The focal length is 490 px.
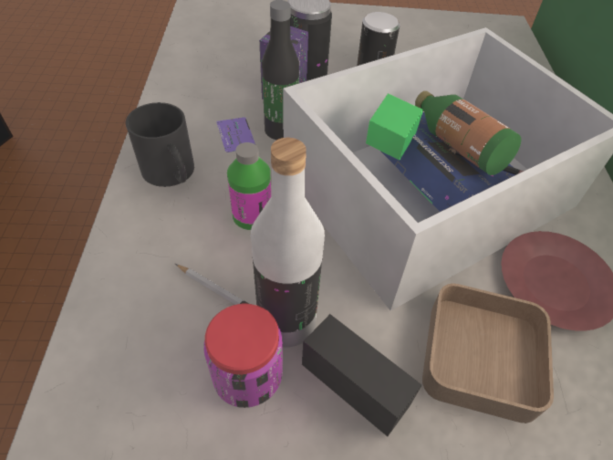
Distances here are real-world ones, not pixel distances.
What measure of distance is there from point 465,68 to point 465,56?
30 millimetres

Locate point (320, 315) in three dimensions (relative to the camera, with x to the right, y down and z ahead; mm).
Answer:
(20, 115, 657)

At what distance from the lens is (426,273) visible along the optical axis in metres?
0.635

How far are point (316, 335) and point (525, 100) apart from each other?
21.44 inches

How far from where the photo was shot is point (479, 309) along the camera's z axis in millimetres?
665

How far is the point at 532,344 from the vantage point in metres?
0.634

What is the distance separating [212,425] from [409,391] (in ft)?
0.746

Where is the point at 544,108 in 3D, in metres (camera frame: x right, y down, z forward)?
(0.388, -0.199, 0.771)

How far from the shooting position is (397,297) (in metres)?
0.641

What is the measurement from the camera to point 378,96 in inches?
31.02

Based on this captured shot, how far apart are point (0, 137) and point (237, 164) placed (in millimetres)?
1580

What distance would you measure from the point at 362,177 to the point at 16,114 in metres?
1.840

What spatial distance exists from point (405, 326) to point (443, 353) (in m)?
0.061

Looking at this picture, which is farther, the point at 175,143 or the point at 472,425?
the point at 175,143

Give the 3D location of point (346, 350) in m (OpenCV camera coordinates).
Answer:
(0.046, 0.137, 0.555)

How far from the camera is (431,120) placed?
0.714m

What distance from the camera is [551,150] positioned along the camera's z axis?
2.590 feet

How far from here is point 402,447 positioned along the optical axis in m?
0.552

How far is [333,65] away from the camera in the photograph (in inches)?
40.69
